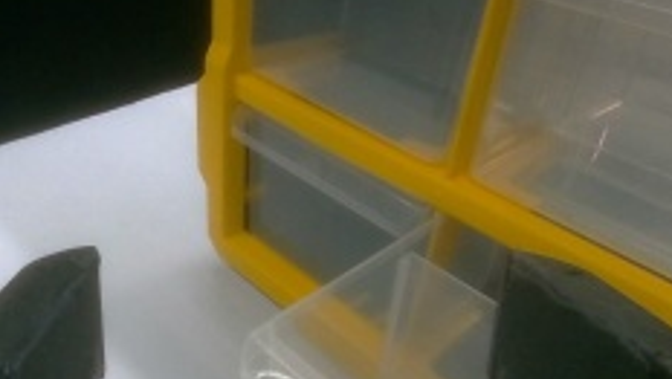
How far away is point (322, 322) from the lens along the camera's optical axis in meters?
0.213

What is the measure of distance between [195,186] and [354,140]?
0.647ft

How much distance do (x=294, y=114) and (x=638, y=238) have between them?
0.472 ft

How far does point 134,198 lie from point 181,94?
0.162 metres

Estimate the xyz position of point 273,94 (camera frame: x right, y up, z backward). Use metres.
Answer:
(-0.030, 0.044, -0.294)

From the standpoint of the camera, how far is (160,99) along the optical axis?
1.763 feet

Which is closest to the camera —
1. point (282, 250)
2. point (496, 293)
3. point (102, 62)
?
point (496, 293)

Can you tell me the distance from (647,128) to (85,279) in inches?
6.75

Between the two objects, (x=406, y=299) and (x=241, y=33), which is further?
(x=241, y=33)

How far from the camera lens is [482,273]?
24.5 cm

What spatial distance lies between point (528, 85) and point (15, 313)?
183 mm

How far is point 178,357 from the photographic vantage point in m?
0.304

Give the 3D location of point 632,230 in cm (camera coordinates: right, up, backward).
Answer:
(9.0, -1.3, -20.9)

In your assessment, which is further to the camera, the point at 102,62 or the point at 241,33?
the point at 102,62

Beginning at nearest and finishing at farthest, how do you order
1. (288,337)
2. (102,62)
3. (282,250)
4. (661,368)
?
(661,368) → (288,337) → (282,250) → (102,62)

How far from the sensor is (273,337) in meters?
0.185

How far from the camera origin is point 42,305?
0.072 m

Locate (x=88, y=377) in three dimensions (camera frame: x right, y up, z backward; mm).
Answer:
(-34, -26, -82)

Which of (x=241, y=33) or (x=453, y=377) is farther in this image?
(x=241, y=33)

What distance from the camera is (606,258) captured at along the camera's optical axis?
0.694 ft

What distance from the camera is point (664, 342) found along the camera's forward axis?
0.247 ft

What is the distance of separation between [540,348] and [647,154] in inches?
5.12

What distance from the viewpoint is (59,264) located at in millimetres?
84
